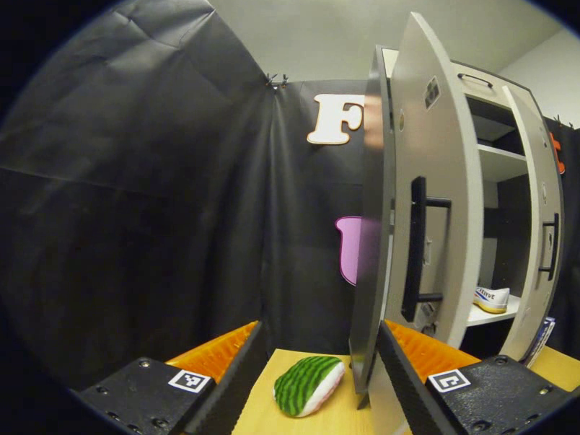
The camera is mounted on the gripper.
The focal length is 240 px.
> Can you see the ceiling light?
nope
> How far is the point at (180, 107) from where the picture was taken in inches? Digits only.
17.3
